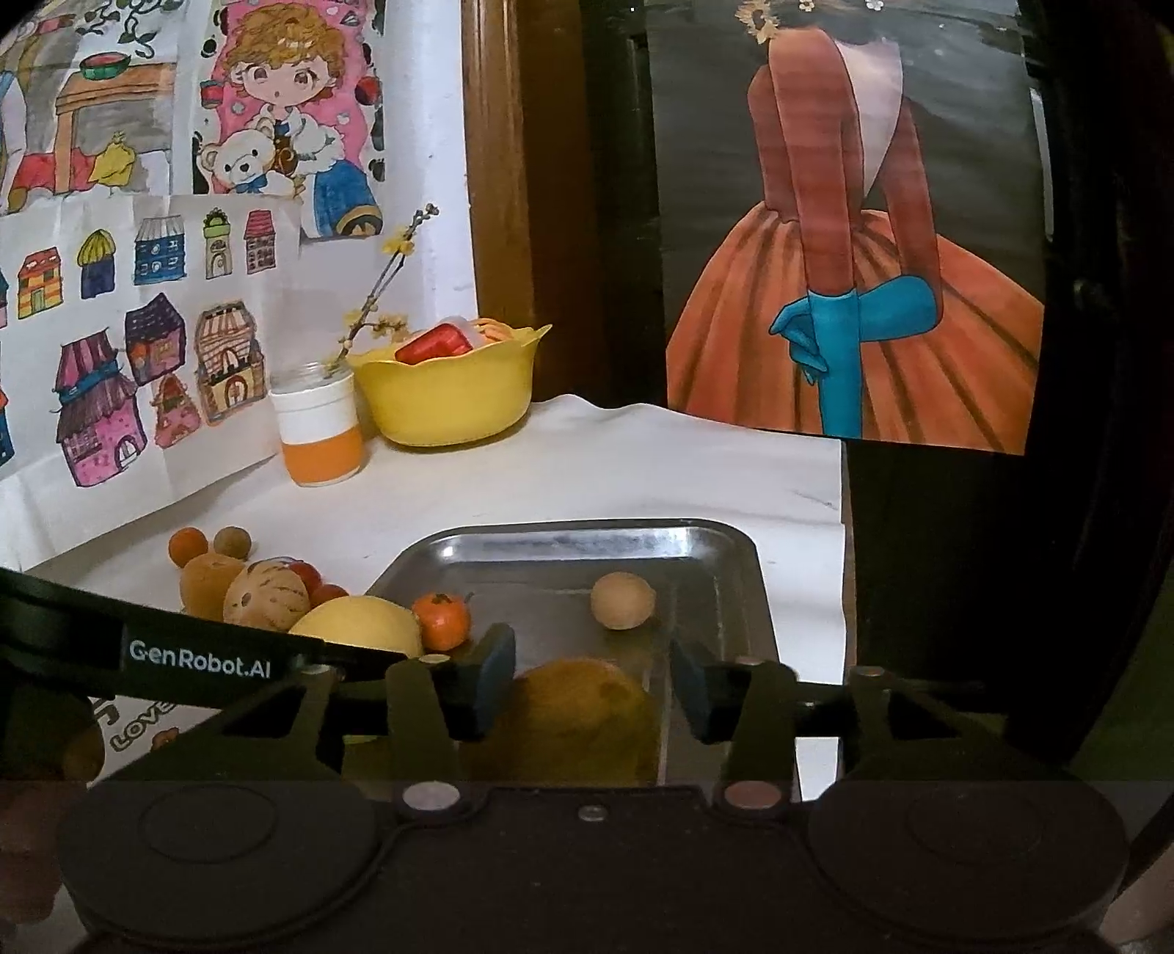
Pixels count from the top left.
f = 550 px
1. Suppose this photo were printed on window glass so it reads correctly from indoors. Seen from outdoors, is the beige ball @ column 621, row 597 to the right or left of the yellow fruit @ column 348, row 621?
left
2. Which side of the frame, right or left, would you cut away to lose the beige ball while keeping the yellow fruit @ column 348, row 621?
right
